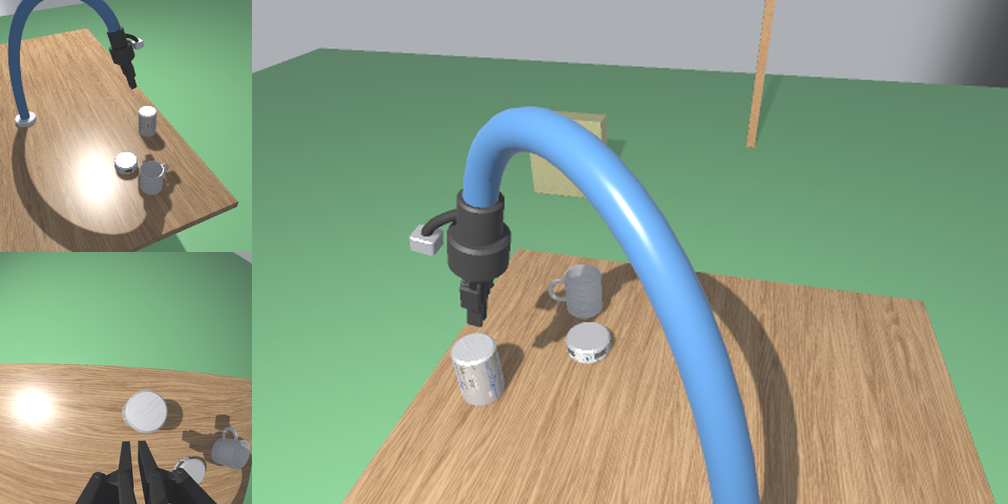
how much farther point (11, 296) is than the mug at (227, 449): 40.8 inches
measured distance point (192, 266) to the can at (145, 411): 99.5 inches
the can at (145, 411) distance to camera: 9.5 inches
less depth (point (192, 266) vs point (108, 441)): Point (108, 441)
point (86, 342) minus point (178, 378) depth: 32.5 inches
